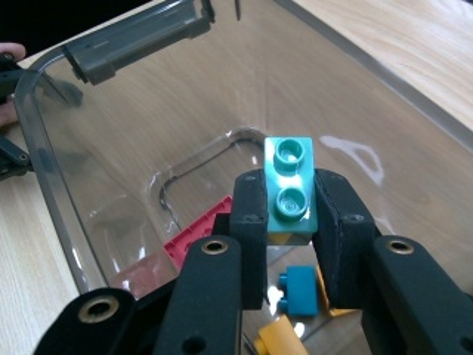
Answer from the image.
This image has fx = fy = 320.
### If a robot cleared objects in order of distance from the camera, nearest first, would the teal two-stud brick located at x=290, y=187 be cleared before the blue brick located at x=300, y=289? Answer in JSON.
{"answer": "yes"}

### In a re-render with exponential distance fog, which would show stronger contrast, the blue brick located at x=300, y=289 or the teal two-stud brick located at x=290, y=187? Answer in JSON.
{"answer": "the teal two-stud brick"}

